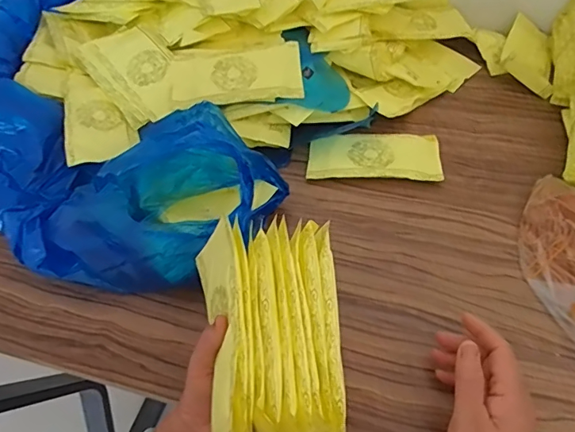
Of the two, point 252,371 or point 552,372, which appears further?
point 552,372

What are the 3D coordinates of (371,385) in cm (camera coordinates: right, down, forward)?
(8.0, 16.1, 43.2)

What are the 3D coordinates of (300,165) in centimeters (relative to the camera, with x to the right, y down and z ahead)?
(1.9, -6.8, 61.7)

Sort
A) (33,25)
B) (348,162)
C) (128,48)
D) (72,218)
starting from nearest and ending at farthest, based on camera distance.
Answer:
(72,218) < (348,162) < (128,48) < (33,25)

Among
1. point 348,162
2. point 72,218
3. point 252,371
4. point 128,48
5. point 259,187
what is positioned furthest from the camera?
point 128,48

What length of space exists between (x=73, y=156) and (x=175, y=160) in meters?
0.150

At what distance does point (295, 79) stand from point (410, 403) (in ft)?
1.394

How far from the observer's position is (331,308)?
0.370 meters

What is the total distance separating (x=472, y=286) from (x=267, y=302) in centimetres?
25.2

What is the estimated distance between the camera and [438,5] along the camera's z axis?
29.80 inches

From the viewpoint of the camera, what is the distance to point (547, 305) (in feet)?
1.514

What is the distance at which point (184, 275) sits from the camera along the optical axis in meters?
0.477

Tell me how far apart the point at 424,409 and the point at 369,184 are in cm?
27.6

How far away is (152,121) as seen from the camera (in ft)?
1.994

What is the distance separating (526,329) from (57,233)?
0.494 m

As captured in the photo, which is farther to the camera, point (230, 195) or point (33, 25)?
point (33, 25)

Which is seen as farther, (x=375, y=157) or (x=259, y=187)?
(x=375, y=157)

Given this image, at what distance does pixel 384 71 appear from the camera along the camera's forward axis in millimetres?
672

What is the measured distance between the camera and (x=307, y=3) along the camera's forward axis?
664mm

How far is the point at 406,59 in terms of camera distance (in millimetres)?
688

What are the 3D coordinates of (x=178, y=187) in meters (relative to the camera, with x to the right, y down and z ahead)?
(-0.118, -0.031, 0.512)

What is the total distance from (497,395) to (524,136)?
1.347 ft

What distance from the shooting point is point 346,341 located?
0.459 m
